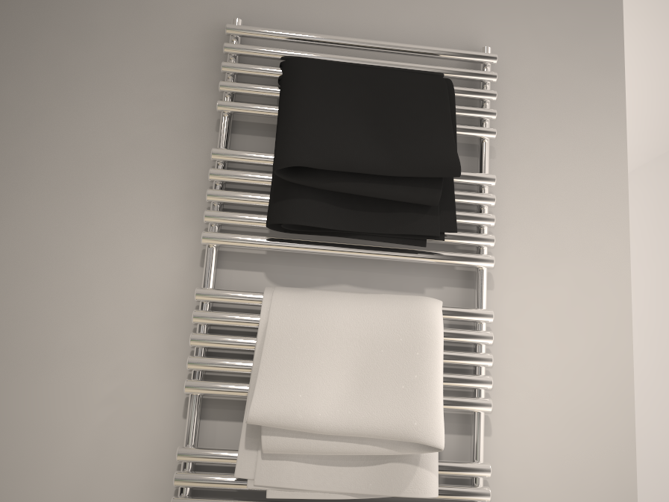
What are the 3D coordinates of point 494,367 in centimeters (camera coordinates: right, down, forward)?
(26, 19, 109)

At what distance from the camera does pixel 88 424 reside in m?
1.02

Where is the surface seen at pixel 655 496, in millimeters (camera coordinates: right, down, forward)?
(1568, 1196, 3242)

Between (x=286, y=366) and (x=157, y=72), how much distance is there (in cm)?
55

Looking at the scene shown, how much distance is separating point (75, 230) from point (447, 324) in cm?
62

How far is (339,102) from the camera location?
1.01 metres

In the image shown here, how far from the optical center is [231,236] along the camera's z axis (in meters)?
1.04

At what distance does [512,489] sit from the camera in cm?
106

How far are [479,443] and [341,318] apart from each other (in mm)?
296

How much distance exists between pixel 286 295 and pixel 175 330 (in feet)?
0.62

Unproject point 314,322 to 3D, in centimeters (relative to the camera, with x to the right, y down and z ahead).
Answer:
(-3, 11, 99)

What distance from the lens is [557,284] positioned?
1121 millimetres

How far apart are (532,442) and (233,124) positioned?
2.36 ft

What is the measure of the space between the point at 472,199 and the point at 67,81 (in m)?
0.70

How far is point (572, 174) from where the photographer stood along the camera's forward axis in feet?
3.80

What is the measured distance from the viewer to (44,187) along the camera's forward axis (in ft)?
3.52

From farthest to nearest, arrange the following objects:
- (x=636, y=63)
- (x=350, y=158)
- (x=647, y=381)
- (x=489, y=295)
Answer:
(x=647, y=381) → (x=636, y=63) → (x=489, y=295) → (x=350, y=158)

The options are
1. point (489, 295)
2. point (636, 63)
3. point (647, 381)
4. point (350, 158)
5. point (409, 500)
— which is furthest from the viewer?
point (647, 381)

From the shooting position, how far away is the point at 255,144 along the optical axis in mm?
1117

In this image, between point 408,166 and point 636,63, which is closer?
point 408,166

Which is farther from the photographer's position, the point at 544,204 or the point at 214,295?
the point at 544,204

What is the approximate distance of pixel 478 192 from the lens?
3.66 ft

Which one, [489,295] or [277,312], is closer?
[277,312]
